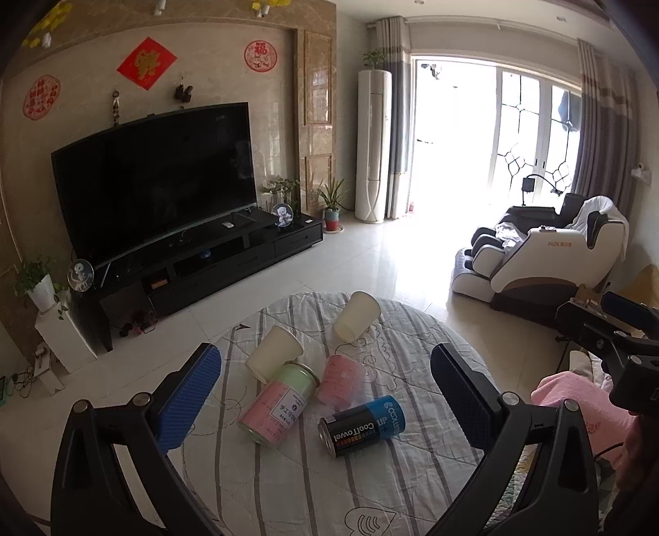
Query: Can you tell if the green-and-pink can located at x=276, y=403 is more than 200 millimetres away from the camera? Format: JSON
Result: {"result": true}
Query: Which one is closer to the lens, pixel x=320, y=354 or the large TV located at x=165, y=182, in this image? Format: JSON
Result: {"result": "pixel x=320, y=354"}
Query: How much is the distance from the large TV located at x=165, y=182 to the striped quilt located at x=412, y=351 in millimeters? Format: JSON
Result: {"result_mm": 1673}
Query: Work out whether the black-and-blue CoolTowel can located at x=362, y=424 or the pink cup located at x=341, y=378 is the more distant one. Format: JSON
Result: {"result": "pink cup"}
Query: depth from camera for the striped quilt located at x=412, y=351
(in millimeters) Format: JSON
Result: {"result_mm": 461}
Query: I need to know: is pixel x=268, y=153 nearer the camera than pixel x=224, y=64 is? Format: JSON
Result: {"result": false}
